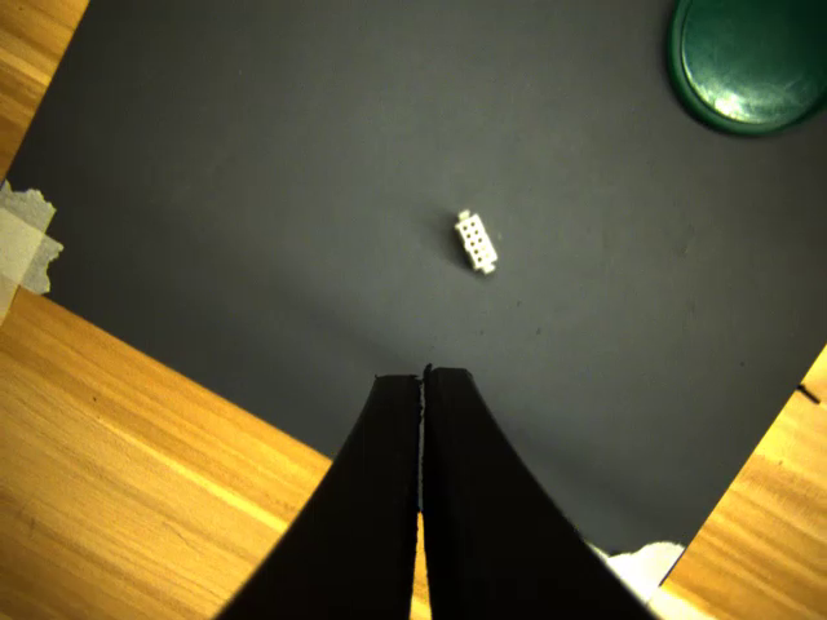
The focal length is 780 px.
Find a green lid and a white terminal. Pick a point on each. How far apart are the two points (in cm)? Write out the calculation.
Green lid: at (747, 58), depth ≈ 31.6 cm
White terminal: at (481, 251), depth ≈ 31.5 cm
Difference across the image ≈ 13.1 cm
Depth difference = 31.6 - 31.5 = 0.1 cm
Straight-line distance = sqrt(difference across the image^2 + depth difference^2) = sqrt(13.1^2 + 0.1^2) = 13.1 cm
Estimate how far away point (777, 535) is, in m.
0.339
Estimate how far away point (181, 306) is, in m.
0.336
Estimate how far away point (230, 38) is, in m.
0.322
